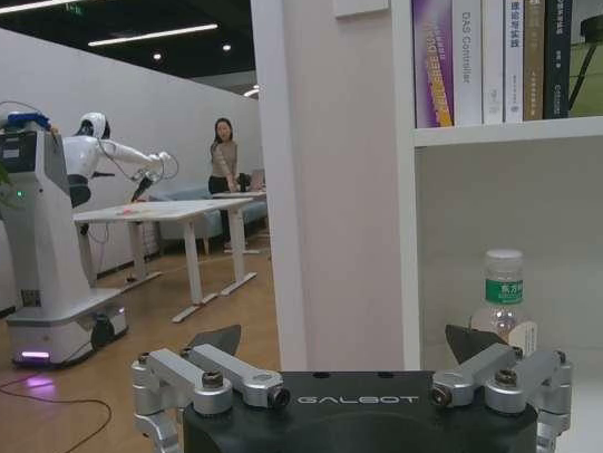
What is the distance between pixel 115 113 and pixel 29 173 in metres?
2.524

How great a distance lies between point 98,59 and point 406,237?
4.794 metres

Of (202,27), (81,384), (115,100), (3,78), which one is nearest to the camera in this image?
(81,384)

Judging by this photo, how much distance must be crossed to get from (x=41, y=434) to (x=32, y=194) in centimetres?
118.4

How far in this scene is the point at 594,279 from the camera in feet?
2.118

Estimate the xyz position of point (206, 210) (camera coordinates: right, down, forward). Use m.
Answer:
(-0.707, -0.120, 3.311)

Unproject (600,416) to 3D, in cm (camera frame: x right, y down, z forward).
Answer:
(35.5, 22.6, 49.7)

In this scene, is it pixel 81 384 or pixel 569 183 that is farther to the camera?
pixel 81 384

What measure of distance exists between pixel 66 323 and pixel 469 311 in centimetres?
235.6

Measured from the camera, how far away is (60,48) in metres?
4.031

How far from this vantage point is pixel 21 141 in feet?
7.654

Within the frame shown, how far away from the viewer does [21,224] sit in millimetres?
2370

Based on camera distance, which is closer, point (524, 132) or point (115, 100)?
point (524, 132)

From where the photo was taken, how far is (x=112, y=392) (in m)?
2.179

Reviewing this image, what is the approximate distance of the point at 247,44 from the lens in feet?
20.878

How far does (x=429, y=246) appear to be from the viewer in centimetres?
70.9

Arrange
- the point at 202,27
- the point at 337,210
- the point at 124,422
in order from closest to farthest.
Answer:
the point at 337,210
the point at 124,422
the point at 202,27

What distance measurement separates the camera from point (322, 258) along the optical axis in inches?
30.46

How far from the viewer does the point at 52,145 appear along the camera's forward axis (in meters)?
2.423

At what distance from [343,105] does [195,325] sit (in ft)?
8.302

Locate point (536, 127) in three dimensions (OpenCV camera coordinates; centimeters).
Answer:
(23.6, -9.9, 42.8)

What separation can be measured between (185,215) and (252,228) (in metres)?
3.080

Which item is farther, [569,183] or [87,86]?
[87,86]
